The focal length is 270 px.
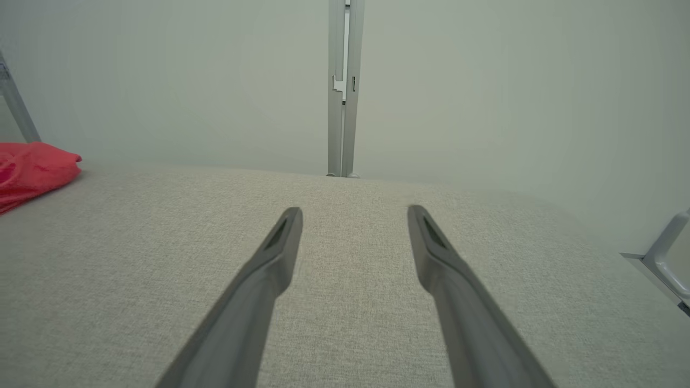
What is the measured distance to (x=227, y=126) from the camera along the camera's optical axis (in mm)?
753

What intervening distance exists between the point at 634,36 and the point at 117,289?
1006 millimetres

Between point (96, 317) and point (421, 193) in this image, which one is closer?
point (96, 317)

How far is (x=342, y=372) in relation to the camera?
18.7cm

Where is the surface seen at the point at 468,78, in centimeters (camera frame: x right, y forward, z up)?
(29.9, 63.3, 27.5)

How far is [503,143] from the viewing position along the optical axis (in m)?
0.69

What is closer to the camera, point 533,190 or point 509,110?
point 509,110

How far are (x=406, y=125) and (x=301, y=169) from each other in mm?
326

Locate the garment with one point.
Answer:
(32,170)

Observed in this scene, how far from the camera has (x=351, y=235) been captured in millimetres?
316

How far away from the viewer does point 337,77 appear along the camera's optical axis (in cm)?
66.4

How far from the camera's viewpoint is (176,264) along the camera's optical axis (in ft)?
0.85

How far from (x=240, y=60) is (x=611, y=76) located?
893 millimetres

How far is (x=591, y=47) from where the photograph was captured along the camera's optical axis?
56.9cm

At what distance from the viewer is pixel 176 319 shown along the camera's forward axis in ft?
0.69

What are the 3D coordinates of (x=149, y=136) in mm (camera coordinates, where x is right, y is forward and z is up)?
(-591, 792, 173)

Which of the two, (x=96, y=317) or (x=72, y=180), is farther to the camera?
(x=72, y=180)

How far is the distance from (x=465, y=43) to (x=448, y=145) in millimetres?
244
